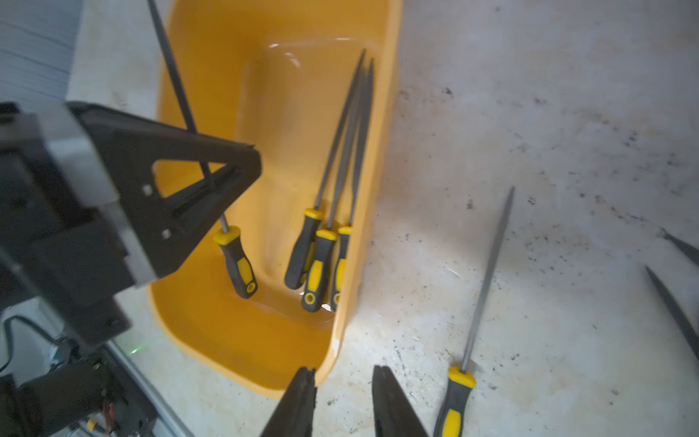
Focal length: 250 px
(1) How far do the arm's fingertips sit from the storage box near (226, 340)? (Unit: inches)
Solution: 5.3
(2) How far forward must the end effector still travel before its fingertips draw level with the loose file near (487, 284)? (Unit: inches)
Solution: 2.6
(3) gripper has to go right for the loose file near (487, 284)? Reply YES or NO.
Solution: YES
